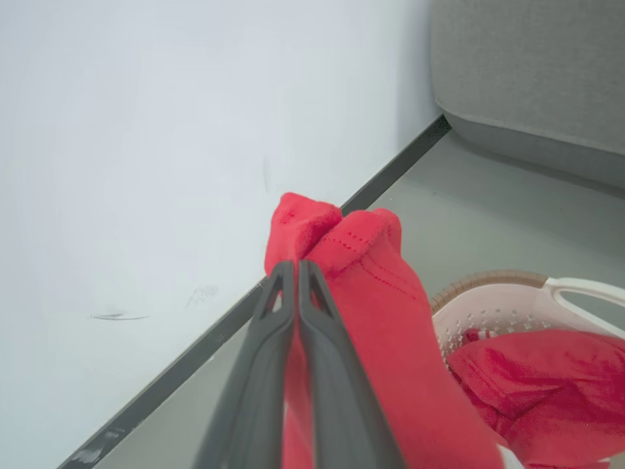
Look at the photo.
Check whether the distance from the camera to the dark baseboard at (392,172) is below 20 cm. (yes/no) No
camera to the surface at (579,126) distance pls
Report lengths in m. Close to 0.355 m.
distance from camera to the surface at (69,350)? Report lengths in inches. Estimated at 14.1 in.
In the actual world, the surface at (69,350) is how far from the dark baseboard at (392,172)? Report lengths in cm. Around 54.9 cm.
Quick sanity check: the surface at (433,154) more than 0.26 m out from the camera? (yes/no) Yes
